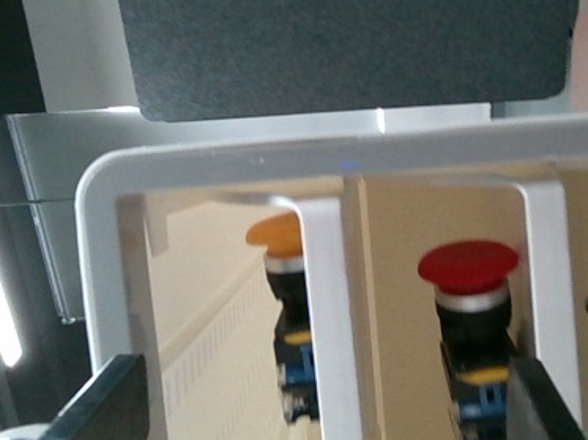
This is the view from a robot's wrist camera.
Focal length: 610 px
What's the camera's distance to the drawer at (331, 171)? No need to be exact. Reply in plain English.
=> Seen from the camera, the drawer at (331, 171) lies at a depth of 18 centimeters.
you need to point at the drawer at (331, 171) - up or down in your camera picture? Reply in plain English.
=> Seen from the hand camera, aiming at the drawer at (331, 171) calls for a shift up.
